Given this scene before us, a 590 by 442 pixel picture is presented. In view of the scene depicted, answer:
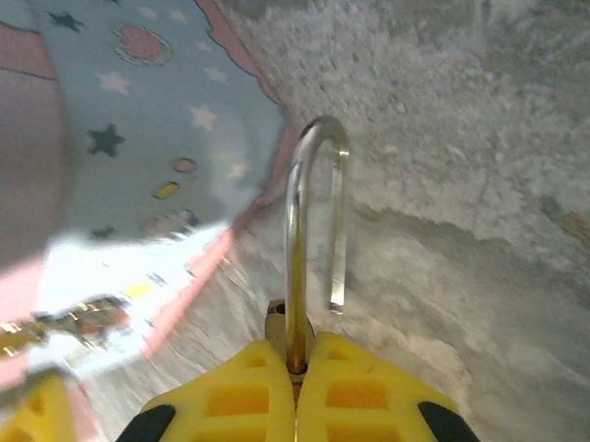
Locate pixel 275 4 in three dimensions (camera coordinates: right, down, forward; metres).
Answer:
(-0.006, -0.062, 0.109)

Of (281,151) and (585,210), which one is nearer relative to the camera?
(585,210)

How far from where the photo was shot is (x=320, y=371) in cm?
7.4

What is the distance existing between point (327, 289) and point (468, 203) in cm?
4.6

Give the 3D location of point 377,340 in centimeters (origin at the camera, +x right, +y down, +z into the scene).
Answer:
(2.1, 3.0, 9.6)

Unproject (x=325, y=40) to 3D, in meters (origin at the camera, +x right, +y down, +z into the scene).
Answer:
(0.008, -0.046, 0.098)

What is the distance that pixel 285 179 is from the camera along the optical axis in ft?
0.376

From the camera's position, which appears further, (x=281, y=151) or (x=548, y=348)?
(x=281, y=151)

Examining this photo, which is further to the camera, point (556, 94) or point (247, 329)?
point (247, 329)

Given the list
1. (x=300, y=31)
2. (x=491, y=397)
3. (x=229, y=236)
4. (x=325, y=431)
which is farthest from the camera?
(x=229, y=236)

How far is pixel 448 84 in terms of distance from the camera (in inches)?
3.01

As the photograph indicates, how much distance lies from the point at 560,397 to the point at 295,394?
1.86 inches

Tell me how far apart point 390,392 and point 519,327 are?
2.8cm

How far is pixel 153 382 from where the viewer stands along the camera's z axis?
208mm

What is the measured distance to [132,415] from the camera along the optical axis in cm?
24.0

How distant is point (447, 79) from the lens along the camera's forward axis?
3.01 inches

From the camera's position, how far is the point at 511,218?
0.233 ft

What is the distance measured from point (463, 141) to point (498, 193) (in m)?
0.012

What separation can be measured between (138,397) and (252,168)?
186 millimetres

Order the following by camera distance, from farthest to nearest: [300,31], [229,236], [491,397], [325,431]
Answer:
[229,236]
[300,31]
[491,397]
[325,431]

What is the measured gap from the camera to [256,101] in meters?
0.109

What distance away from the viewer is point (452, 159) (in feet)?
0.255

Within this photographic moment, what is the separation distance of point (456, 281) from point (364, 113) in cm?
4.3
